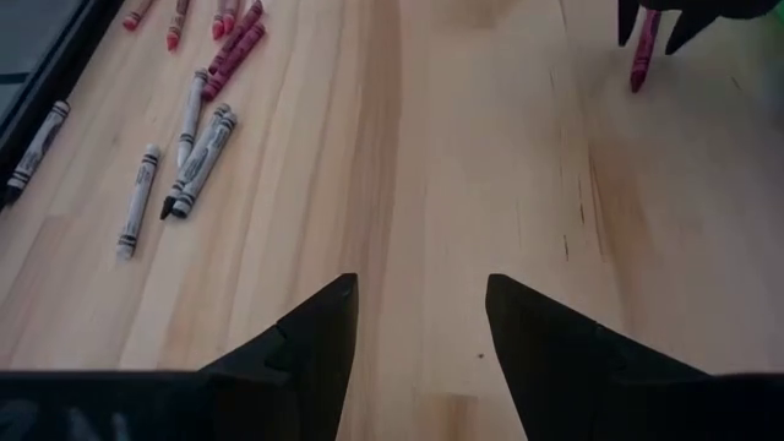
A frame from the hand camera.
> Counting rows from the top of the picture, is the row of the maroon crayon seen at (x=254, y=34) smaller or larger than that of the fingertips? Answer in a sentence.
The row number is smaller for the maroon crayon seen at (x=254, y=34).
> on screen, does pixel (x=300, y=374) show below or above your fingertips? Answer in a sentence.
Pixel (x=300, y=374) appears below the fingertips in the picture.
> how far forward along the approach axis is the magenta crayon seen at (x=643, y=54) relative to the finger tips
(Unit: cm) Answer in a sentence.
Looking down the gripper's axis, the fingertips are behind the magenta crayon seen at (x=643, y=54) by 16.8 centimetres.
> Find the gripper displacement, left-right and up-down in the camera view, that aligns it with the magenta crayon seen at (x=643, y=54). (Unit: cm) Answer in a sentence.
For the TCP to aim directly at the magenta crayon seen at (x=643, y=54), the required in-plane correction is 14.3 centimetres to the right and 7.1 centimetres up.
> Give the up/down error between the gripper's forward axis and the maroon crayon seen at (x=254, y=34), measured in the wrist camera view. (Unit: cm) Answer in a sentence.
From the hand camera's perspective, the maroon crayon seen at (x=254, y=34) is offset from the gripper centerline by 8.9 centimetres up.
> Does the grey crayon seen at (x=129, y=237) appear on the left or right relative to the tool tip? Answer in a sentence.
In this image, the grey crayon seen at (x=129, y=237) sits on the gripper's left.
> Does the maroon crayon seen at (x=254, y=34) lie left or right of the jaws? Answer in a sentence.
To center on the maroon crayon seen at (x=254, y=34), the arm must translate left.
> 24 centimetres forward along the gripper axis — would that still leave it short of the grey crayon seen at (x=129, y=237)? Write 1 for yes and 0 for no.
0
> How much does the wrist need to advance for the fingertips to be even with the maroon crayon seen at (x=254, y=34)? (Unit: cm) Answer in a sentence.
Depth-wise, along the approach, the maroon crayon seen at (x=254, y=34) lies in front of the fingers by 24.4 centimetres.
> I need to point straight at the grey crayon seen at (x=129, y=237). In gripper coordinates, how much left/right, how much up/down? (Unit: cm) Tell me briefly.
It's 17.1 centimetres to the left and 3.3 centimetres down.
